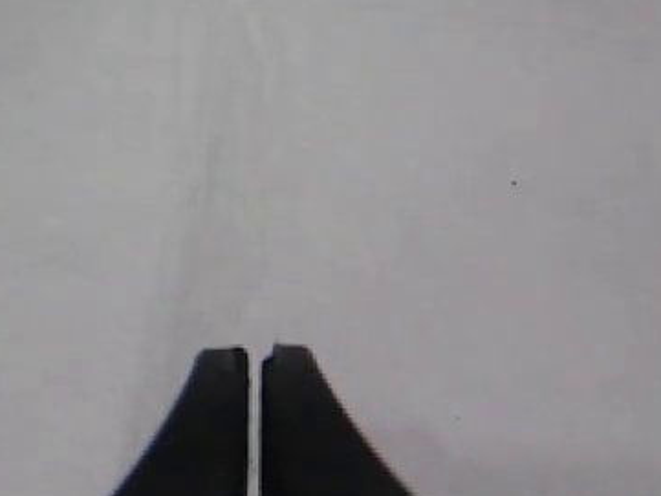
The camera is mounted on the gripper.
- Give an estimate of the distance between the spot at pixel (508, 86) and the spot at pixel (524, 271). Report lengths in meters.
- 0.076 metres
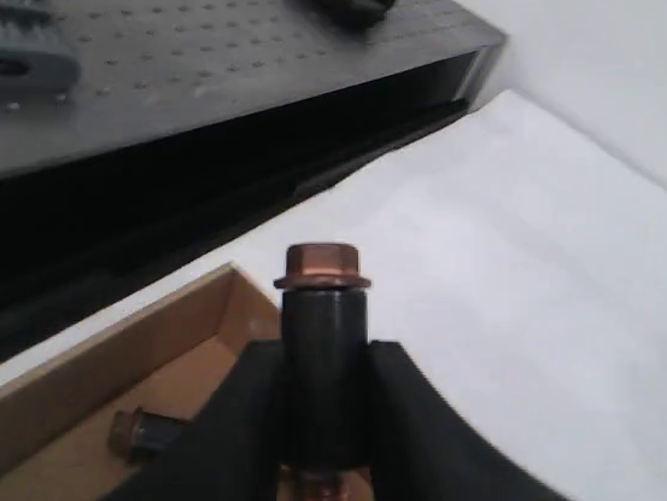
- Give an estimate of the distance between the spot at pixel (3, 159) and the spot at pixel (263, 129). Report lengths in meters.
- 0.159 metres
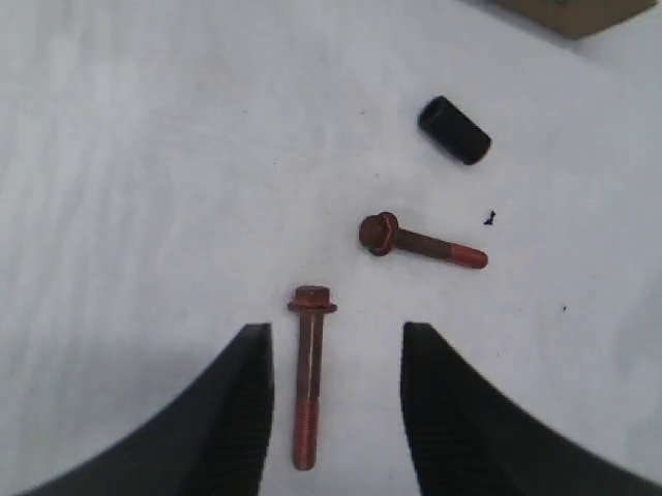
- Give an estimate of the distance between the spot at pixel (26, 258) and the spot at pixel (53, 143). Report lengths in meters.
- 0.036 metres
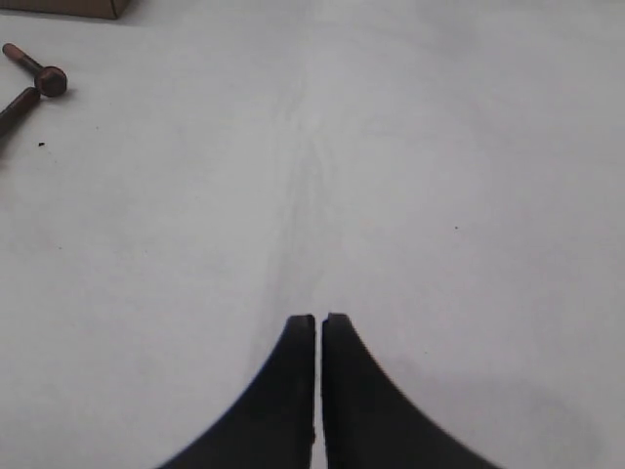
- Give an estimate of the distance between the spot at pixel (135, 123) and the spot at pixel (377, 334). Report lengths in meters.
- 0.204 metres
